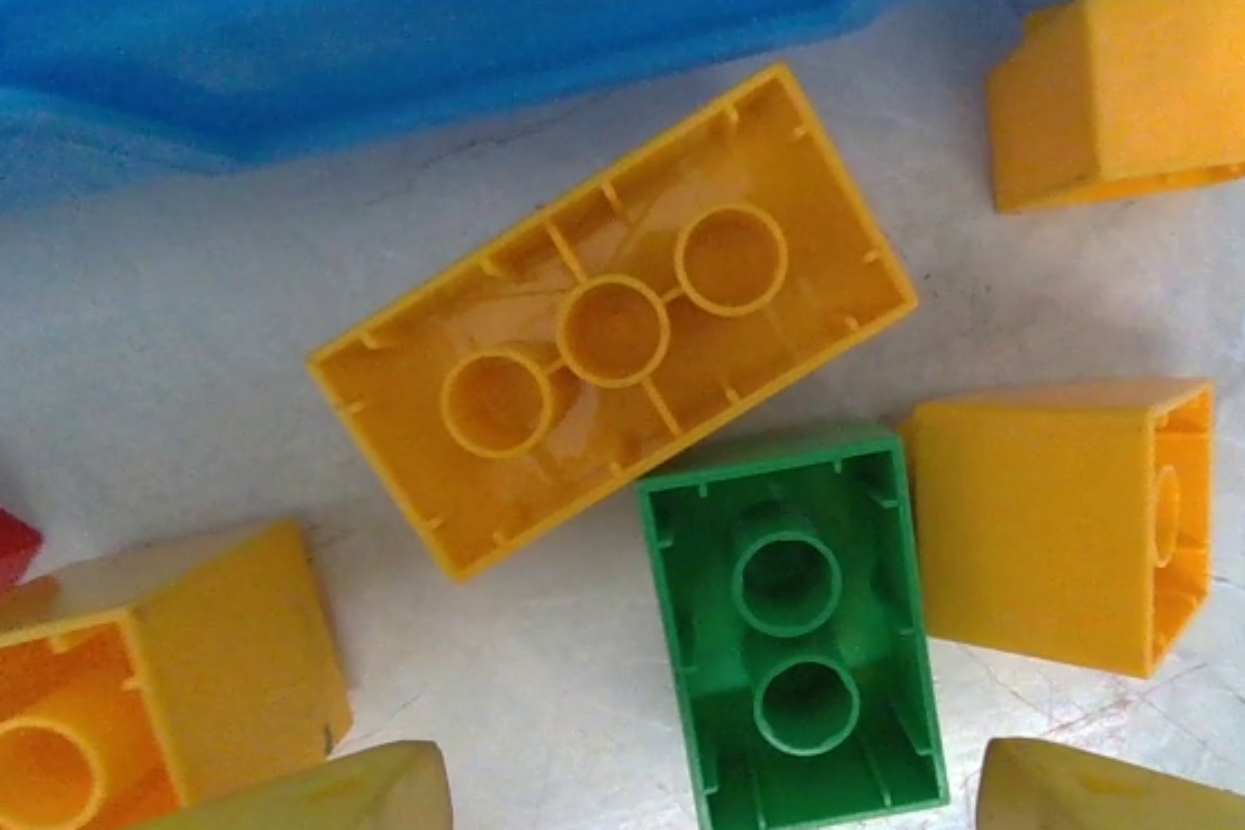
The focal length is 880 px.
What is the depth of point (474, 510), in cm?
10.6
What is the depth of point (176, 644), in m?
0.091
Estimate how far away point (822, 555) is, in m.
0.108
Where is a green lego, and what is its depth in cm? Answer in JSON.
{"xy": [779, 535], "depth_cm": 10.5}
